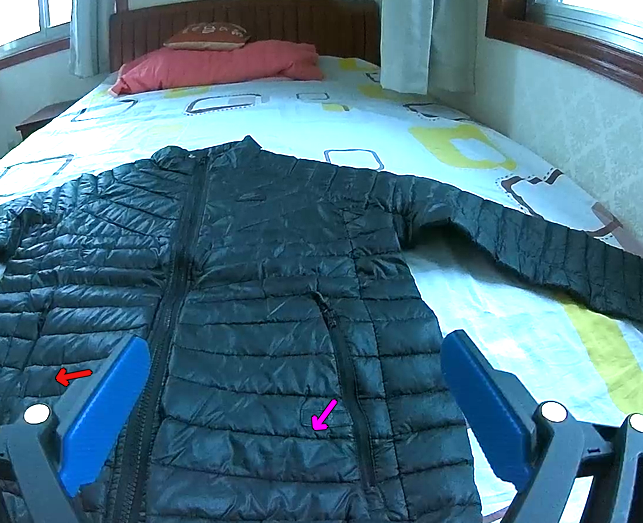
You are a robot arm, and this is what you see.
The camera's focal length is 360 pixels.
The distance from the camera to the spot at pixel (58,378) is 228 mm.
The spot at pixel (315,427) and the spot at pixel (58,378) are 214 mm apart.
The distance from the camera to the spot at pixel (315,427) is 233 mm.
